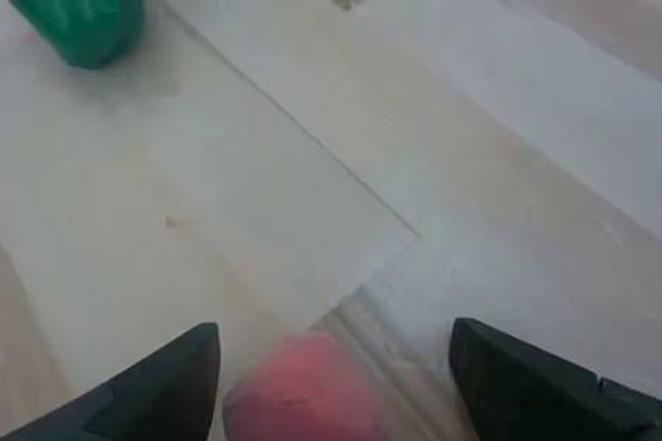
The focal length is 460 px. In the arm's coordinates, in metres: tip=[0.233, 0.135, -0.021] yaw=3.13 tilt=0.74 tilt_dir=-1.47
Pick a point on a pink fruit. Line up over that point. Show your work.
Pink fruit: at (303, 413)
Going straight down, the gripper lands at: (339, 341)
Offset right in the image ~ -0.008 m
Offset up in the image ~ -0.017 m
Image right, in the arm's axes = (cos(yaw), sin(yaw)) = (cos(3.13), sin(3.13)) = (-1.000, 0.012)
Image up, in the arm's axes = (-sin(yaw), cos(yaw)) = (-0.012, -1.000)
Move = offset right * image right + offset up * image up = -0.008 * (-1.000, 0.012) + (-0.017) * (-0.012, -1.000) = (0.008, 0.017) m
New position = tip + move = (0.233, 0.135) + (0.008, 0.017) = (0.241, 0.152) m
Length of the move = sqrt(0.008**2 + 0.017**2) = 0.019 m
Already lined up (within 0.02 m)? 0.019 < 0.02, so yes
